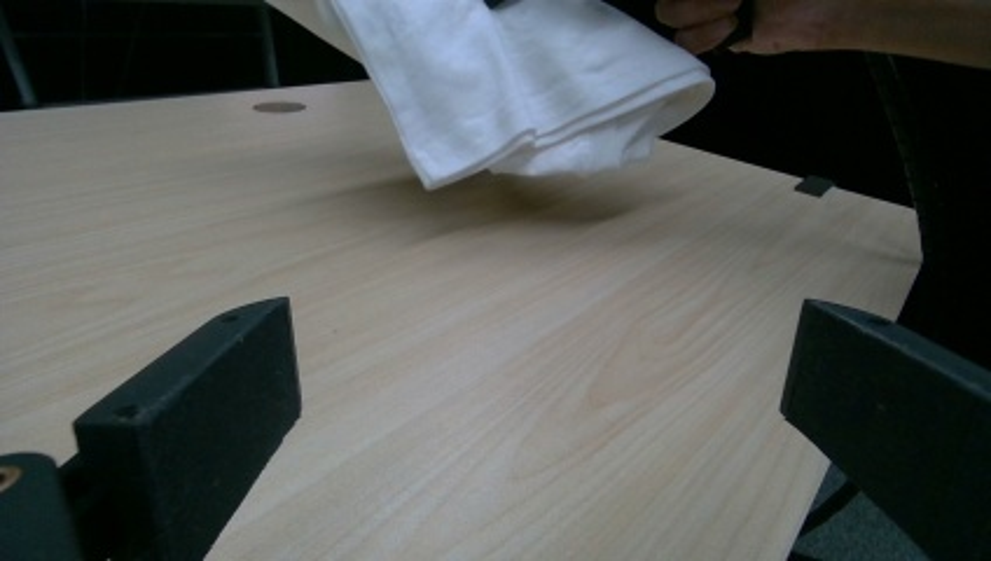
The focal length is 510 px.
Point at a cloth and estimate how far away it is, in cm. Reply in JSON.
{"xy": [534, 87], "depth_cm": 28.1}
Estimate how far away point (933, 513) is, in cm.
6.7
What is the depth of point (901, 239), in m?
0.324
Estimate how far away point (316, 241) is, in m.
0.270
